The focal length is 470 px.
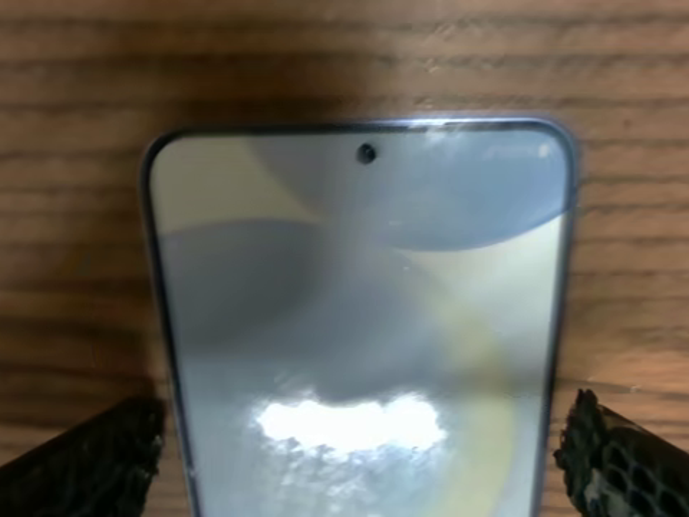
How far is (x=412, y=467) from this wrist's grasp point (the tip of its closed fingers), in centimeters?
1.9

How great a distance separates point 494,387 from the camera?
99mm

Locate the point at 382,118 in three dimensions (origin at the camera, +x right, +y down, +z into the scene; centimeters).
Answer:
(0.7, -2.5, 8.4)

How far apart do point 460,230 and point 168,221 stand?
2.12 inches

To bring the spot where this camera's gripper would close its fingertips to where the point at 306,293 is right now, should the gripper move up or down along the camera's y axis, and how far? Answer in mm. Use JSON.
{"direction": "up", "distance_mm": 27}

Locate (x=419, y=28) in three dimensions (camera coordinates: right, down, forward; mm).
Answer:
(13, -40, 80)

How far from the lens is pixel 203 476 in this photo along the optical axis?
10.2 centimetres

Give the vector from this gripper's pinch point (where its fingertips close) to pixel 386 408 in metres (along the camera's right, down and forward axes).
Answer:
(0.005, -0.002, 0.004)

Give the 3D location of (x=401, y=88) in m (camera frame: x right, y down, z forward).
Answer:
(0.010, -0.030, 0.083)

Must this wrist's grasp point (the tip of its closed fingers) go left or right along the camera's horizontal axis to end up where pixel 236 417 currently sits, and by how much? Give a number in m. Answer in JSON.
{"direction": "left", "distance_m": 0.026}

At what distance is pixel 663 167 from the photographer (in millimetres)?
90

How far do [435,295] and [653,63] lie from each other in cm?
6.0

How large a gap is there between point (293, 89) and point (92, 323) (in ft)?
0.19

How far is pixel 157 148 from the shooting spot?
83 millimetres

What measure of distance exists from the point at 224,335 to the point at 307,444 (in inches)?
1.19

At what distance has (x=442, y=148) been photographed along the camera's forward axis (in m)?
0.08

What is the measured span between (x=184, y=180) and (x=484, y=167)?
5.4 centimetres

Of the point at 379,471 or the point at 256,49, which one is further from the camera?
the point at 379,471

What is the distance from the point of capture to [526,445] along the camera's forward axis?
10.4cm

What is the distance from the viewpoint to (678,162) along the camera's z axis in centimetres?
9.0

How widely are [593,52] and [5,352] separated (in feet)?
0.41

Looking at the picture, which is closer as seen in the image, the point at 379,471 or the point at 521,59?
the point at 521,59

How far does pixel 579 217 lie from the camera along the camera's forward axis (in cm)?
9.2

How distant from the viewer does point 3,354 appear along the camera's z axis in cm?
9.2
